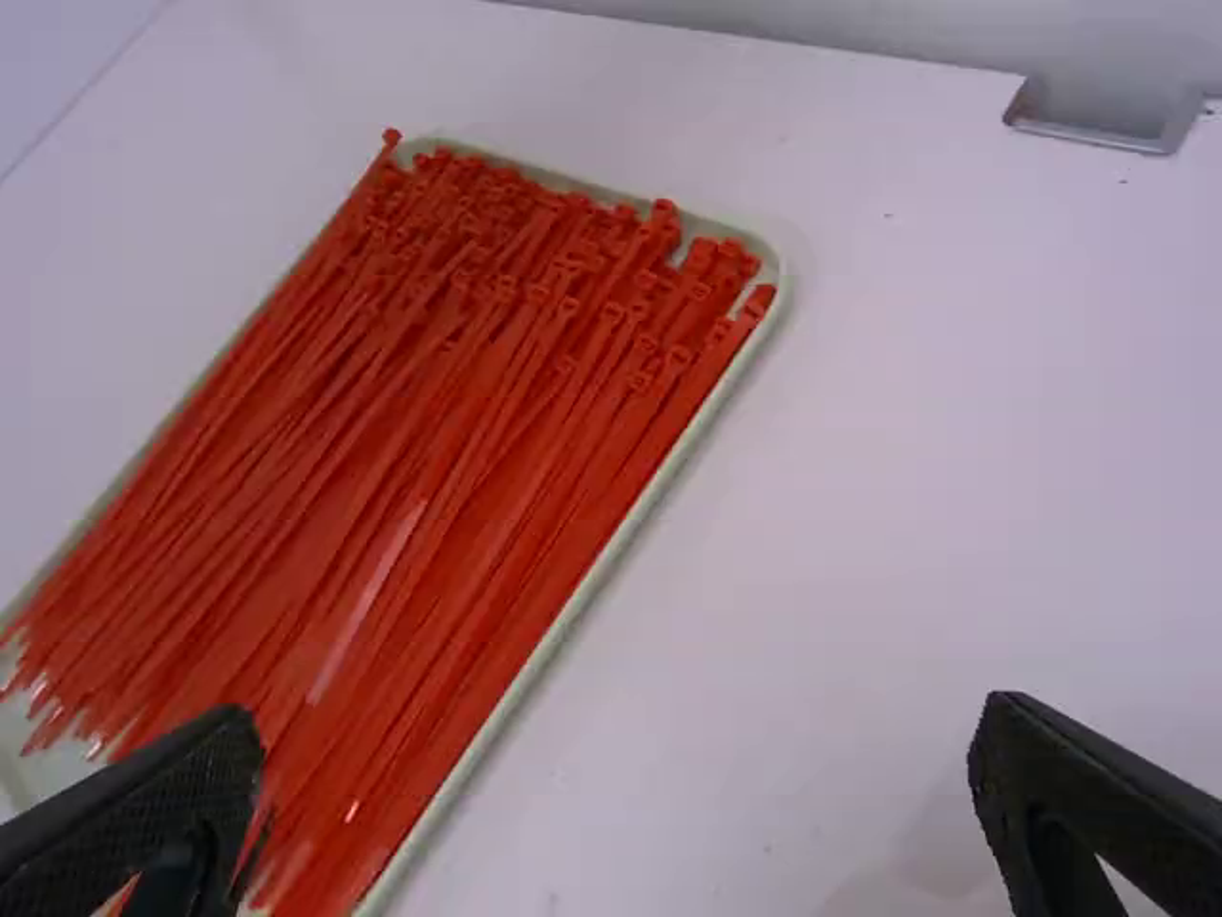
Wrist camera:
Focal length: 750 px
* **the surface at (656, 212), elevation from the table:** 0.017 m
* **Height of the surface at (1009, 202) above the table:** 0.000 m
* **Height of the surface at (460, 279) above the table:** 0.015 m
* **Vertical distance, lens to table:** 0.255 m
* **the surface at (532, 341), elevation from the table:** 0.016 m
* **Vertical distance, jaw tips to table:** 0.160 m
